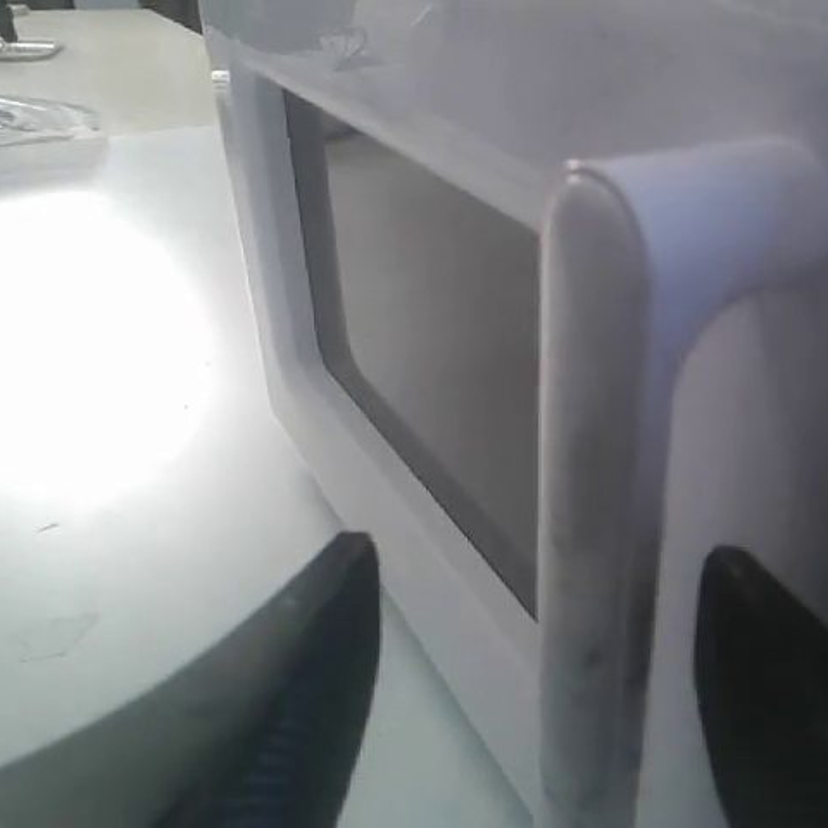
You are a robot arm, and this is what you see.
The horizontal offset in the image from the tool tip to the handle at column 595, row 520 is 0.8 cm to the right.
